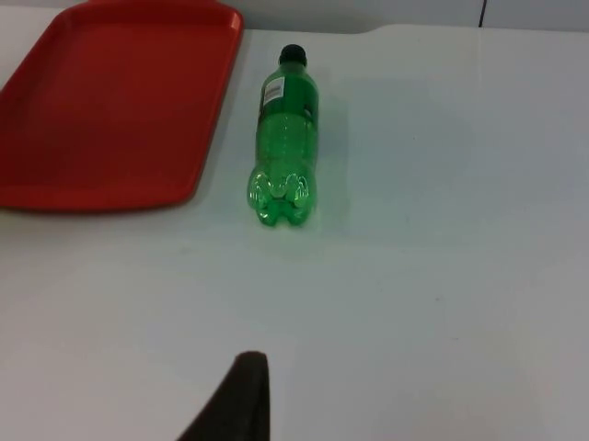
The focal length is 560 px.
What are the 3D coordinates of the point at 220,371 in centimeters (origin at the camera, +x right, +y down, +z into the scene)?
(-5.5, 10.2, 42.2)

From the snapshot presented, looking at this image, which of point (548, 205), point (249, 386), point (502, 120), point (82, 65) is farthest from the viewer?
point (82, 65)

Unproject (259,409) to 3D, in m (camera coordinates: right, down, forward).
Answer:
(-0.005, 0.028, 0.089)

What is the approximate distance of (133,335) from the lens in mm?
447

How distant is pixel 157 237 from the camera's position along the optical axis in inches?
20.14

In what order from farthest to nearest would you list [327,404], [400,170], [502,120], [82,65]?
[82,65]
[502,120]
[400,170]
[327,404]

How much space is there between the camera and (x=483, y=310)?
0.44 metres

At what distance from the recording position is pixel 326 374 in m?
0.41

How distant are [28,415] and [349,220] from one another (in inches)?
11.81

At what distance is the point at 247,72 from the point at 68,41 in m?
0.25

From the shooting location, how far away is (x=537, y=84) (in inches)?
24.51

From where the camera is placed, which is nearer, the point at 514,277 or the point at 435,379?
the point at 435,379

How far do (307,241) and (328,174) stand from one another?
88mm

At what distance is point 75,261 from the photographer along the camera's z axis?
499mm

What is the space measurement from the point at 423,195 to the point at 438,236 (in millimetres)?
51

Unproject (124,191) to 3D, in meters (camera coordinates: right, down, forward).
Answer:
(-0.164, -0.044, 0.546)

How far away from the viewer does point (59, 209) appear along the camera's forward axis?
52.3 cm

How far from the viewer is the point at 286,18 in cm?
74.1

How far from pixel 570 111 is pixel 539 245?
194mm

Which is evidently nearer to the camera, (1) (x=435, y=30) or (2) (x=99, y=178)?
(2) (x=99, y=178)

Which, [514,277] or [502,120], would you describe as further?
[502,120]

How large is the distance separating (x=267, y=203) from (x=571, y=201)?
27.4cm

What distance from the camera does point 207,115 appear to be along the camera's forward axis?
0.62 m
